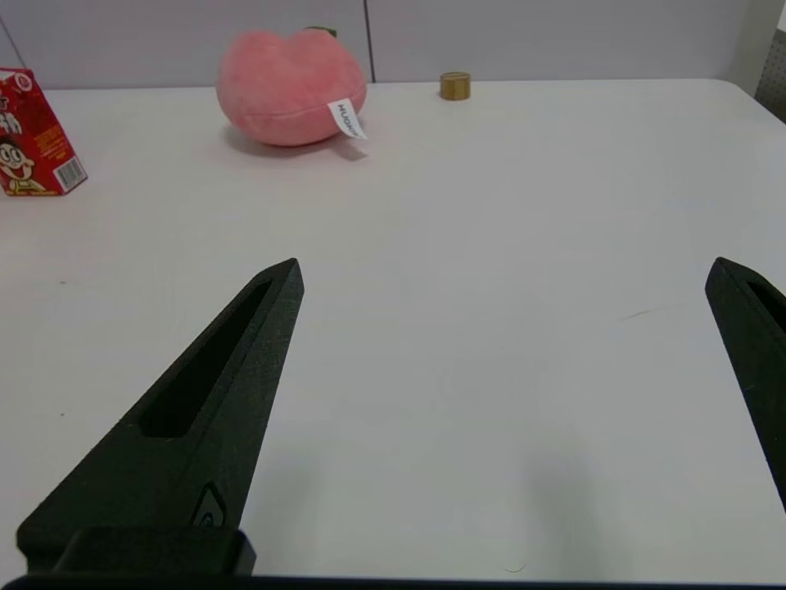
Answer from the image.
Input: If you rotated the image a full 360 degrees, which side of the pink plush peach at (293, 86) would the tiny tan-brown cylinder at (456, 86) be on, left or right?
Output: right
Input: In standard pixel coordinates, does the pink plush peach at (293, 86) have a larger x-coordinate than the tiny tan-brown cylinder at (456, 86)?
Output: no
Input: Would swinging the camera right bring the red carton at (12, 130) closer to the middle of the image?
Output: no
